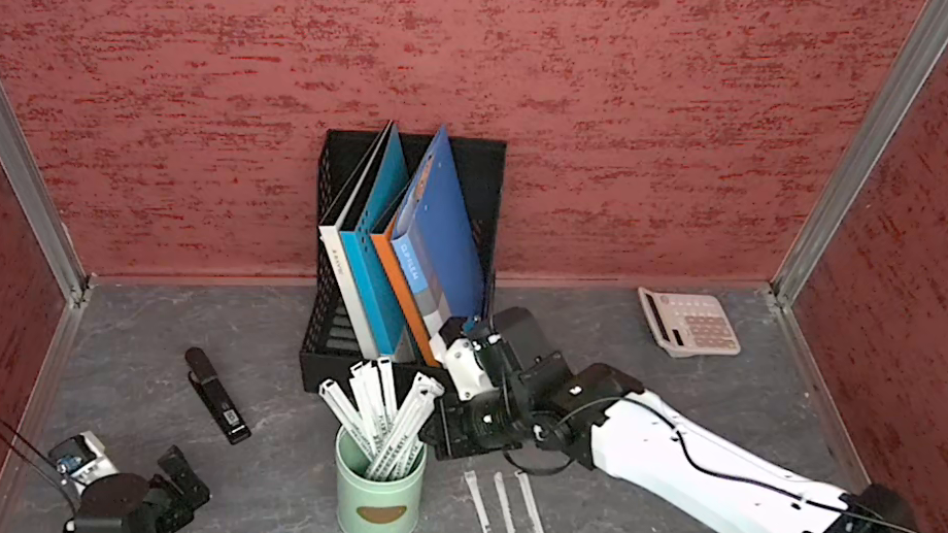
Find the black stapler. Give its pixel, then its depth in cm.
(202, 376), 106.5 cm
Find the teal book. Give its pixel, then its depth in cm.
(361, 250), 87.9 cm
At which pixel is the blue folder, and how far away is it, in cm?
(443, 255), 101.8 cm
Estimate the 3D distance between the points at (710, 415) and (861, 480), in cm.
23.6
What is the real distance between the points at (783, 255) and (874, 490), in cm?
83.5
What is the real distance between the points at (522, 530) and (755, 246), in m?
0.636
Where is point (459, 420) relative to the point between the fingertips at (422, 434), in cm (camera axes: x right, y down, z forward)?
3.4, -2.5, -9.4
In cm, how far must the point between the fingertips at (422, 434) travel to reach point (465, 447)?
10.3
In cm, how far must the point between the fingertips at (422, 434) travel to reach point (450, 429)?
10.8
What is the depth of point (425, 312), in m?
0.940
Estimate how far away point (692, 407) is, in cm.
107.9
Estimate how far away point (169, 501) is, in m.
0.769
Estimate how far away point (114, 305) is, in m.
1.203
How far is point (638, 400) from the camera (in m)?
0.590
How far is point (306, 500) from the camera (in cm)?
98.4
